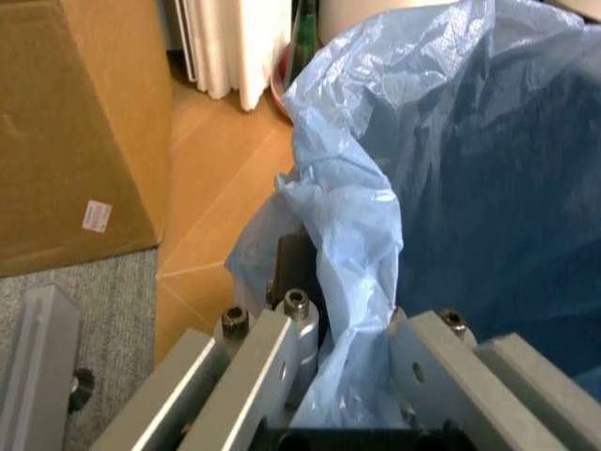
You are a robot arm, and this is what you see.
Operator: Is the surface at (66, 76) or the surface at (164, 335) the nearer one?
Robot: the surface at (66, 76)
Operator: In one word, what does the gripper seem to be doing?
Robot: Grasping
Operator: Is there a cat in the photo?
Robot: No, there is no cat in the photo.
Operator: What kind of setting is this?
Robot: Indoors, in a room
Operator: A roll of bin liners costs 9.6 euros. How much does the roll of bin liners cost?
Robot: The roll of bin liners costs 9.6 euros.
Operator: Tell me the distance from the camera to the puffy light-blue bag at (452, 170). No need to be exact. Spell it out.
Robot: one hundred seventy-four millimetres
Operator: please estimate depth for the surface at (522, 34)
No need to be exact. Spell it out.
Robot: one hundred thirty-five millimetres
